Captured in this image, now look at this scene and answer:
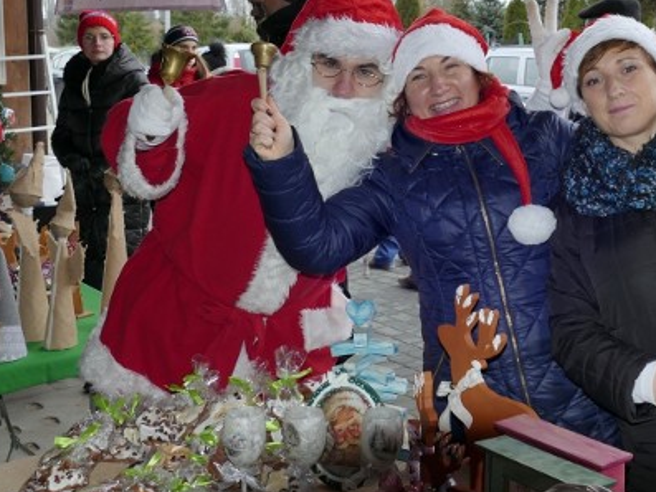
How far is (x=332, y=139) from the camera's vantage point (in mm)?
2201

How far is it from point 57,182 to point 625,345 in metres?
3.97

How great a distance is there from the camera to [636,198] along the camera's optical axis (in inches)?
61.1

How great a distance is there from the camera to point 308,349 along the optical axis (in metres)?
2.34

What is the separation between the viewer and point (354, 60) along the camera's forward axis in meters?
2.17

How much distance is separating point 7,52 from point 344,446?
604 cm

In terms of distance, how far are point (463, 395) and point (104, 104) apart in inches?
141

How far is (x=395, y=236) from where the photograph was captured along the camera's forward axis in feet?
6.20

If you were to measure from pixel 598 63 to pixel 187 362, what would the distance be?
3.95ft

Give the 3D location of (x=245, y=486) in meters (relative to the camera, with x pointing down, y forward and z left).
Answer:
(0.41, 1.55, 0.14)

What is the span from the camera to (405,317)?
5.89m

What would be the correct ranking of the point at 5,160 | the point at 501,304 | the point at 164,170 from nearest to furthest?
1. the point at 501,304
2. the point at 164,170
3. the point at 5,160

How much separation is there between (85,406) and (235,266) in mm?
2225

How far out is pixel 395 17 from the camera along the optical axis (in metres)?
2.25

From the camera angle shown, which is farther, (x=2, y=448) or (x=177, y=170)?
(x=2, y=448)

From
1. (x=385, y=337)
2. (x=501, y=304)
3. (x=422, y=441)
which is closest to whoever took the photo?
(x=422, y=441)

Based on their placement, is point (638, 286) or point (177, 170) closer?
point (638, 286)

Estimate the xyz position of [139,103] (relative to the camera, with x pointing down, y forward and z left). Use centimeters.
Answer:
(-35, 222, 46)

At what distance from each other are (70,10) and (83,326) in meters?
5.80

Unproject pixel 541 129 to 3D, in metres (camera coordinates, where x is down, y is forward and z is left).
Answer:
(-0.23, 1.85, -0.42)

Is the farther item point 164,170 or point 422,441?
point 164,170

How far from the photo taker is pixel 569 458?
3.55 feet

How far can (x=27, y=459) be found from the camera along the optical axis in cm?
173
